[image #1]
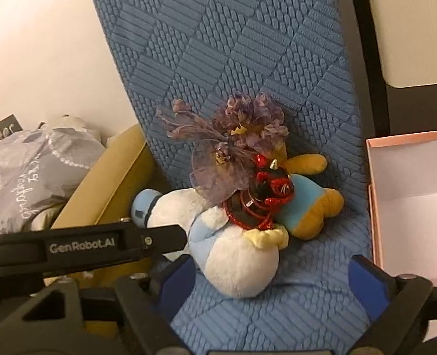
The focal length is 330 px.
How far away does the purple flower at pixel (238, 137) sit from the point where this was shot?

41.1 cm.

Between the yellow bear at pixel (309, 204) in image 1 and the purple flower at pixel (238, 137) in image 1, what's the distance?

12.7 cm.

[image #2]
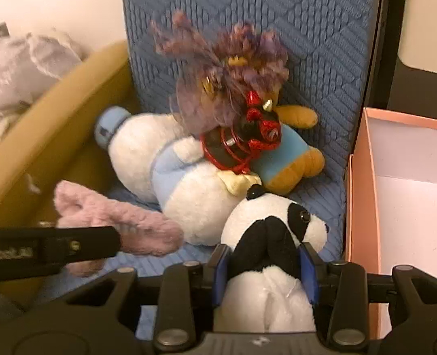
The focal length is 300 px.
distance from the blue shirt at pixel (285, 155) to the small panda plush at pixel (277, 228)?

23.3 cm.

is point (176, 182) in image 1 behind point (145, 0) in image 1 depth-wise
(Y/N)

Y.

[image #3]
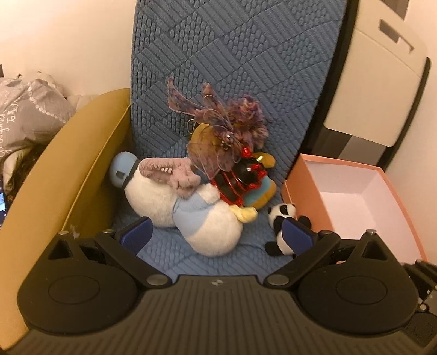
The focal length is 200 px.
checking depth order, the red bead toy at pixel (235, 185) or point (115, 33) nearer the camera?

The red bead toy at pixel (235, 185).

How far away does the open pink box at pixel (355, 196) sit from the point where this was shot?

51.4 cm.

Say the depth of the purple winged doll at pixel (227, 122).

29.9 cm.

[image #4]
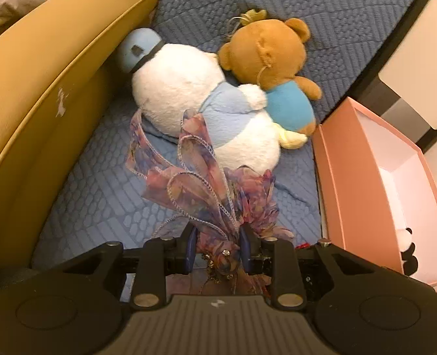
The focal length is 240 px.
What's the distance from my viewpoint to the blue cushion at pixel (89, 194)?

25.9 cm.

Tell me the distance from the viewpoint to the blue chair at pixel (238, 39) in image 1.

40.2 cm.

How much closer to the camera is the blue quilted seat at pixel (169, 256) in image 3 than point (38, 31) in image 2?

48.9 cm.

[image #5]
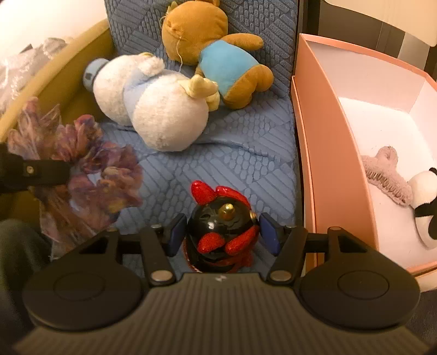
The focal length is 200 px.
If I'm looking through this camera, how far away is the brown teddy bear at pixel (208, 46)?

24.2 cm.

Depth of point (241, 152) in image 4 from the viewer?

27.4 cm.

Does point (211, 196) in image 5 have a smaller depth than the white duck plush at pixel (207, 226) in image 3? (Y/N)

Y.

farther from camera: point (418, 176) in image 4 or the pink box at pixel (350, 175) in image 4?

Point (418, 176) in image 4.

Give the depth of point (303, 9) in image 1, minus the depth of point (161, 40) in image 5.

5.5 cm.

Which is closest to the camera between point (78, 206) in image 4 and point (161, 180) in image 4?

Point (161, 180) in image 4.

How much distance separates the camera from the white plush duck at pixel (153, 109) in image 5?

19.1 cm.

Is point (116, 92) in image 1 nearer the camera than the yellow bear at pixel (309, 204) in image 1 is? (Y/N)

N.

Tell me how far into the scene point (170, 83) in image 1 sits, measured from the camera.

47.6 cm.

